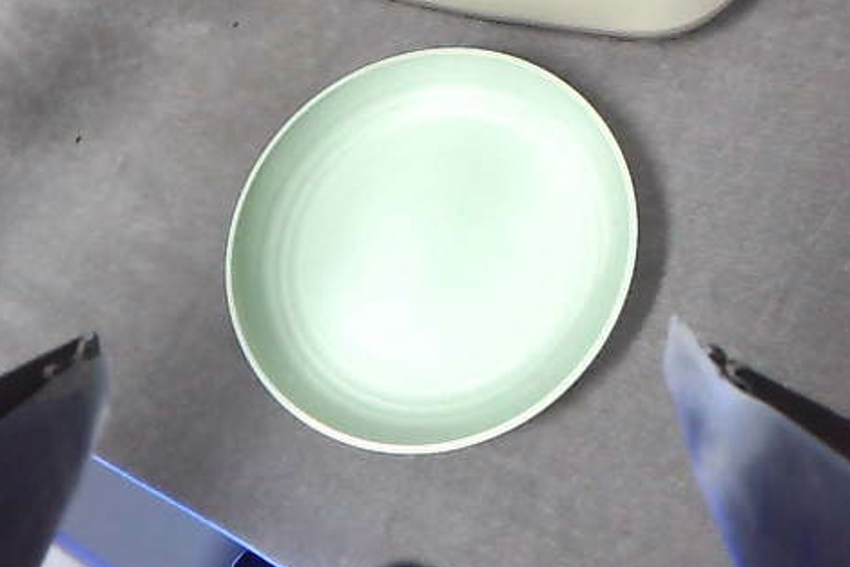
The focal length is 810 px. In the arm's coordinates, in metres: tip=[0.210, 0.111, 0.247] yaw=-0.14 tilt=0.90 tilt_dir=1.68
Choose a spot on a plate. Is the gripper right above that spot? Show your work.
Plate: pixel (435, 236)
Spot straight below the gripper: (560, 525)
Gap right in the image ≈ -0.048 m
Gap up in the image ≈ 0.133 m
Image right, in the arm's axes = (cos(yaw), sin(yaw)) = (cos(-0.14), sin(-0.14)) = (0.990, -0.140)
Image up, in the arm's axes = (-sin(yaw), cos(yaw)) = (0.140, 0.990)
Move = gap right · image right + gap up · image up = -0.048 · (0.990, -0.140) + 0.133 · (0.140, 0.990) = (-0.029, 0.138) m
Goal = tip + move = (0.210, 0.111) + (-0.029, 0.138) = (0.181, 0.249) m
Distance to move = √((-0.029)² + 0.138²) = 0.141 m
Lined up (within 0.02 m)? 0.141 ≥ 0.02, so no
